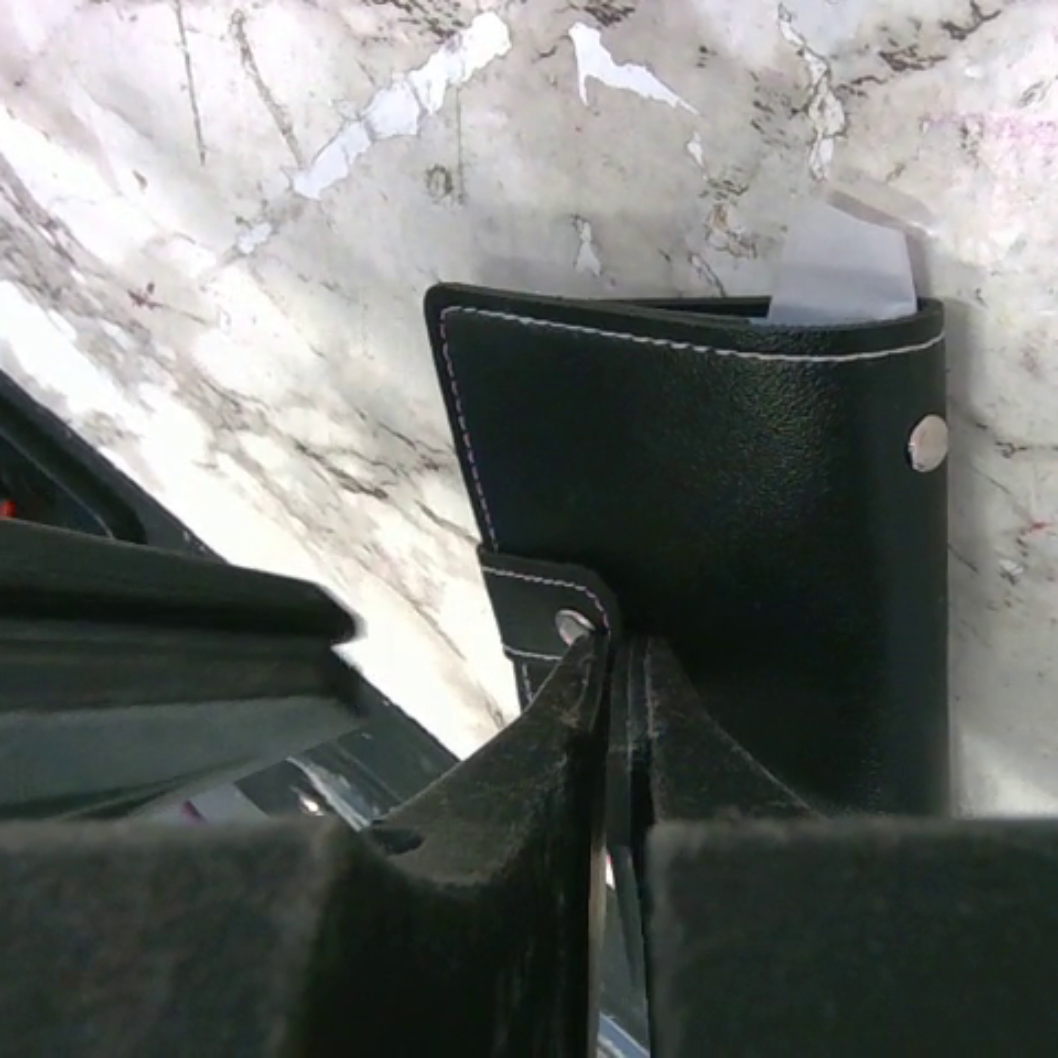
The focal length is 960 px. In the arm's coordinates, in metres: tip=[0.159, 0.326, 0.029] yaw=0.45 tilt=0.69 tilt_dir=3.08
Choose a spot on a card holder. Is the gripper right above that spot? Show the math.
Card holder: pixel (702, 450)
Where the gripper would land: (693, 592)
Offset right in the picture ~ 0.013 m
Offset up in the picture ~ 0.038 m
Picture right, in the arm's axes = (cos(yaw), sin(yaw)) = (cos(0.45), sin(0.45)) = (0.900, 0.435)
Picture up, in the arm's axes = (-sin(yaw), cos(yaw)) = (-0.435, 0.900)
Move = offset right * picture right + offset up * picture up = 0.013 * (0.900, 0.435) + 0.038 * (-0.435, 0.900) = (-0.005, 0.040) m
Target = tip + move = (0.159, 0.326) + (-0.005, 0.040) = (0.154, 0.366) m
Length of the move = sqrt((-0.005)**2 + 0.040**2) = 0.040 m
Lined up (within 0.02 m)? 0.040 >= 0.02, so no
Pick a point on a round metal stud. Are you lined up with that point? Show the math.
Round metal stud: pixel (929, 441)
Where the gripper would land: (693, 592)
Offset right in the picture ~ 0.039 m
Offset up in the picture ~ 0.043 m
Picture right, in the arm's axes = (cos(yaw), sin(yaw)) = (cos(0.45), sin(0.45)) = (0.900, 0.435)
Picture up, in the arm's axes = (-sin(yaw), cos(yaw)) = (-0.435, 0.900)
Move = offset right * picture right + offset up * picture up = 0.039 * (0.900, 0.435) + 0.043 * (-0.435, 0.900) = (0.016, 0.056) m
Target = tip + move = (0.159, 0.326) + (0.016, 0.056) = (0.175, 0.382) m
Length of the move = sqrt(0.016**2 + 0.056**2) = 0.058 m
Lined up (within 0.02 m)? 0.058 >= 0.02, so no
